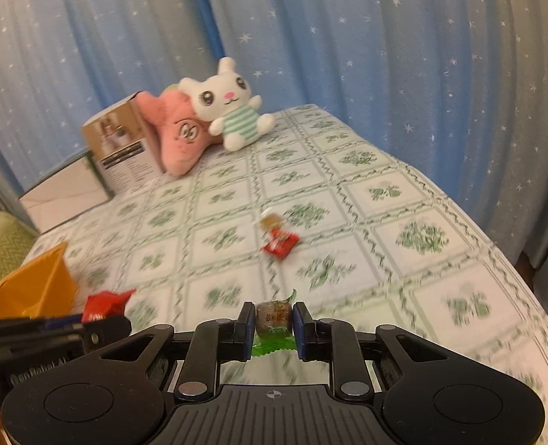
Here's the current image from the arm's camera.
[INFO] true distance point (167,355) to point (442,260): 237 millimetres
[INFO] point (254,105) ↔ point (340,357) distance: 526 millimetres
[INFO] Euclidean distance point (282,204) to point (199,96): 292 millimetres
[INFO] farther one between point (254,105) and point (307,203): point (254,105)
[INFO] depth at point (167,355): 76 millimetres
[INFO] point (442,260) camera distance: 220 millimetres
